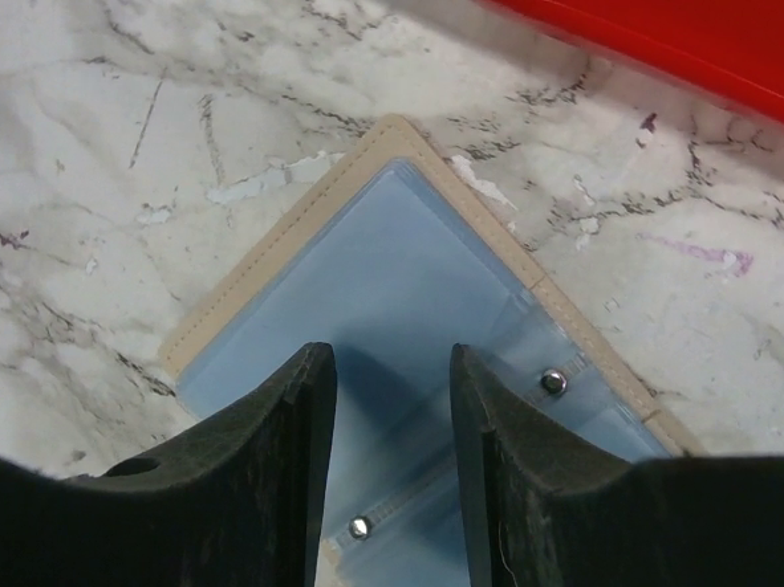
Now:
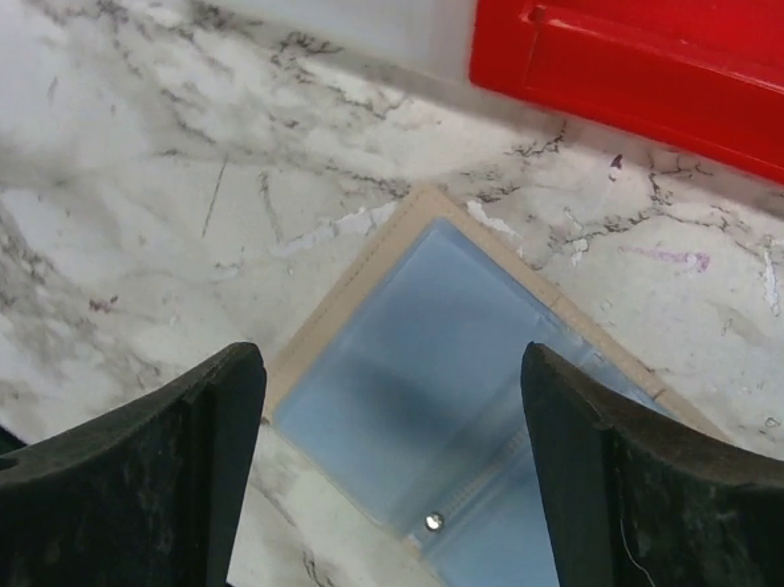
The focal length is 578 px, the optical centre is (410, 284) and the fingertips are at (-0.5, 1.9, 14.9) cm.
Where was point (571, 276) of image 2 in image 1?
[572, 263]
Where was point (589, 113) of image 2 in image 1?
[626, 41]
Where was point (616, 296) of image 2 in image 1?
[626, 295]
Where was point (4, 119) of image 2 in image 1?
out of view
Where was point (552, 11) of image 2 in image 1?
out of view
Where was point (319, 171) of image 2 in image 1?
[273, 100]
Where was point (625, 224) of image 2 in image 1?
[649, 205]
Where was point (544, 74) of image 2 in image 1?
out of view
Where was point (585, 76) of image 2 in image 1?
out of view
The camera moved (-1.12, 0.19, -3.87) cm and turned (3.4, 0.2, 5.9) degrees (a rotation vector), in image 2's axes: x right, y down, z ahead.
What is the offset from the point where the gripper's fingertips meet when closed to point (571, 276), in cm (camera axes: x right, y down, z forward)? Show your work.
In image 1: (572, 263)
Lens distortion: small
Without the rotation = (572, 263) rotated by (-3.4, -0.2, -5.9) degrees = (568, 281)
Shift in y = 281 − 276 = 5 px, too small to triangulate
Depth by eye ≈ 18.4 cm
Right of the camera = (x − centre x) × depth / focal length = (571 − 410) × 18.4 / 578 = 5.1 cm
Down from the camera = (y − centre y) × depth / focal length = (276 − 284) × 18.4 / 578 = -0.3 cm
Offset = (right, down, depth) − fingertips = (5.1, -0.3, 18.4) − (-0.5, 1.9, 14.9) = (5.6, -2.2, 3.5) cm
Would closing now pinch that exact spot? no
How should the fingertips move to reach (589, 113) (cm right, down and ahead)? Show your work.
In image 1: (626, 41)
Lens distortion: small
Without the rotation = (626, 41) rotated by (-3.4, -0.2, -5.9) degrees = (595, 61)
Shift in y = 61 − 113 = -52 px
Pixels from centre = 61 − 284 = -223 px
Depth = (focal length × move down − pixels from centre × move ahead) / shift = (578 × 0.19 − (-223) × (-3.87)) / (-52) = (109.82 − 863.01) / (-52) = -753.19 / (-52) = 14.5 cm
Right of the camera = (x − centre x) × depth / focal length = (589 − 410) × 14.5 / 578 = 4.5 cm
Down from the camera = (y − centre y) × depth / focal length = (113 − 284) × 14.5 / 578 = -4.3 cm
Offset = (right, down, depth) − fingertips = (4.5, -4.3, 14.5) − (-0.5, 1.9, 14.9) = (5.0, -6.2, -0.4) cm
Would closing now pinch that exact spot? no
